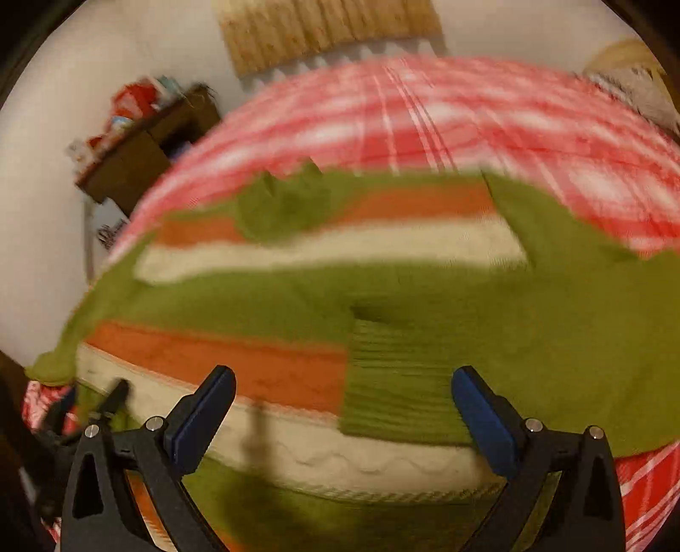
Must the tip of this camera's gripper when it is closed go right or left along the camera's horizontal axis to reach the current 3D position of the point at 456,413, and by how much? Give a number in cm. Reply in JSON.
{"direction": "right", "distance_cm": 4.8}

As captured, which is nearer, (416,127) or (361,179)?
(361,179)

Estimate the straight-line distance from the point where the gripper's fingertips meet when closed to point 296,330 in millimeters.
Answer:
31

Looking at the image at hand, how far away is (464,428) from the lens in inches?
3.56

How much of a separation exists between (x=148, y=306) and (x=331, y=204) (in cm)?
17.5

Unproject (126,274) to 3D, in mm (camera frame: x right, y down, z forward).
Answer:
(-232, -19, 211)

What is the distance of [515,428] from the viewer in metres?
0.059

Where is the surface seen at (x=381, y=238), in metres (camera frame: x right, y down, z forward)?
(0.025, -0.034, 0.162)

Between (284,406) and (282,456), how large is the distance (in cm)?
2.5

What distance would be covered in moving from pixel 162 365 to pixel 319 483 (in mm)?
131

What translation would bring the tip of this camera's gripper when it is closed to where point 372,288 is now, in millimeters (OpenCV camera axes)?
(16, -38, 11)

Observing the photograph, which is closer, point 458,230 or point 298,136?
point 458,230

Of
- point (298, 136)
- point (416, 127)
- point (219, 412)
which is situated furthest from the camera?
point (298, 136)

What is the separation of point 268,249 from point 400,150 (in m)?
0.164

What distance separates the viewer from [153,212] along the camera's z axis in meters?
0.316

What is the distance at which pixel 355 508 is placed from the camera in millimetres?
81

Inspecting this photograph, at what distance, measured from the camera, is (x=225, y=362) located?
136mm

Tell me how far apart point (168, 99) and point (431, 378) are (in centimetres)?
232.4

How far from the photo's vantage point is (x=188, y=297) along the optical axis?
17.2 cm

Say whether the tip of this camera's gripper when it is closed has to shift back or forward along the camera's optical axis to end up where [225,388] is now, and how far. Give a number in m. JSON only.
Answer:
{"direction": "back", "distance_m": 0.037}

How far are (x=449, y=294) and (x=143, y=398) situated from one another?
0.211m

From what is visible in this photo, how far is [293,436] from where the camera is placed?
4.20 inches

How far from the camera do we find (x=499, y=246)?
0.136 m

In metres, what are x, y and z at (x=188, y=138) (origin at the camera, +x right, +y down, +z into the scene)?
(-1.198, -1.191, 1.514)

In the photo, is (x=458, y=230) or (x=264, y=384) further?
(x=458, y=230)

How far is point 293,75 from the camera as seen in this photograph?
1.454m

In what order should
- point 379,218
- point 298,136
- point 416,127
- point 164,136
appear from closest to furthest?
1. point 379,218
2. point 416,127
3. point 298,136
4. point 164,136
